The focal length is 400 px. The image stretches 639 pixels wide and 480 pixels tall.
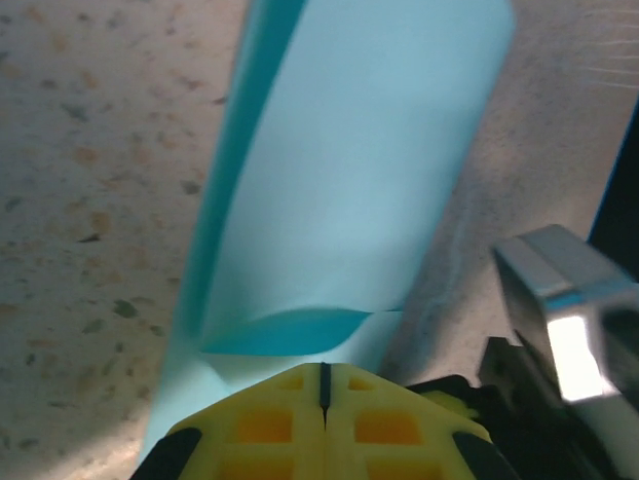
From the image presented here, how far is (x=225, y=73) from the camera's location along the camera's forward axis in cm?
7.6

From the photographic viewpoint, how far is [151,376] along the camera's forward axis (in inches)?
3.38

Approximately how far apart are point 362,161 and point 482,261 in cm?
14.2

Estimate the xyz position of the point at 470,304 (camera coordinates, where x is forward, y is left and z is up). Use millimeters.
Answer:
(235, -89, -38)

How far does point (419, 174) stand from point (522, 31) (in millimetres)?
90

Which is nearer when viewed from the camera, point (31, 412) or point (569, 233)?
point (31, 412)

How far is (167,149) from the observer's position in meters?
0.073

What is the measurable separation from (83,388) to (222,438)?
33 mm

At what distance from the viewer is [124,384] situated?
0.268ft

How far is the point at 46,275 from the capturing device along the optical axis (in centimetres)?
6.5

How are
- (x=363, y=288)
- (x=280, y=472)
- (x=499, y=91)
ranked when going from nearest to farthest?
(x=280, y=472), (x=363, y=288), (x=499, y=91)

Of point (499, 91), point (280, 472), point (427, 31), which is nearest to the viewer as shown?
point (280, 472)

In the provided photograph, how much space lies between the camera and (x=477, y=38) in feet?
0.450

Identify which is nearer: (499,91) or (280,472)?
(280,472)

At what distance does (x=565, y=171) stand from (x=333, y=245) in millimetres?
273

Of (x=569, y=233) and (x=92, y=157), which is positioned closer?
(x=92, y=157)

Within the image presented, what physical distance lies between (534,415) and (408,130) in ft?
0.360

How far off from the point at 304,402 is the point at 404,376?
13.6cm

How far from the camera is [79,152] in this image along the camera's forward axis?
0.205ft

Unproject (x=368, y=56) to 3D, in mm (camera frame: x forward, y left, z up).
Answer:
(102, -13, 47)

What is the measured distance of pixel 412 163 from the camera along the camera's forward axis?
133 mm

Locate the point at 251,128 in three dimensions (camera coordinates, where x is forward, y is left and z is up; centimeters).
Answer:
(8.4, 1.4, 2.3)

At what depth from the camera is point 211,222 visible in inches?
3.33
